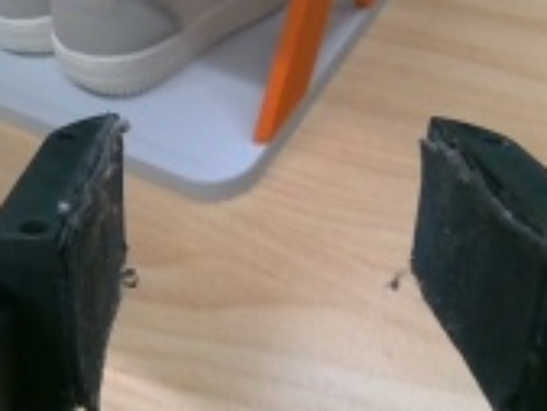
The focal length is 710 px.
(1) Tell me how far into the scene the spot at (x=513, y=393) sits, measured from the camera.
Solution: Approximately 81 mm
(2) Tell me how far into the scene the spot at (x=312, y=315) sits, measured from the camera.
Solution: Approximately 255 mm
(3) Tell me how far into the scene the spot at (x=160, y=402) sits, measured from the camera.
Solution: Approximately 236 mm
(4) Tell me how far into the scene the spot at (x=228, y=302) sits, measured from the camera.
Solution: Approximately 259 mm
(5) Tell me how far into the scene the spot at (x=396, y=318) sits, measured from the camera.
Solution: Approximately 254 mm
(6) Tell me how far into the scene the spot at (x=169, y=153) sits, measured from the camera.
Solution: Approximately 292 mm
